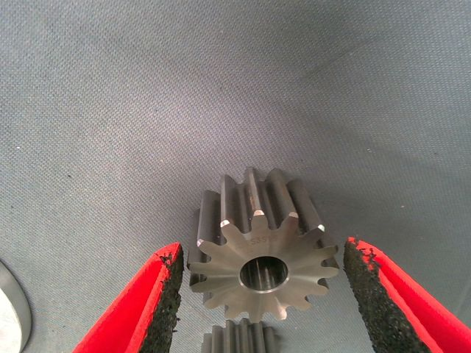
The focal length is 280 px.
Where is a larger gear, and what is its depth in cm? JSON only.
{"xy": [262, 249], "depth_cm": 8.2}
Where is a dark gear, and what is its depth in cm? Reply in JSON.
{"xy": [240, 340], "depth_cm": 13.6}
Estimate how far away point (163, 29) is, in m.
0.08
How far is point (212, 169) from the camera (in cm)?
10.2
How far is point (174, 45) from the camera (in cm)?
8.3
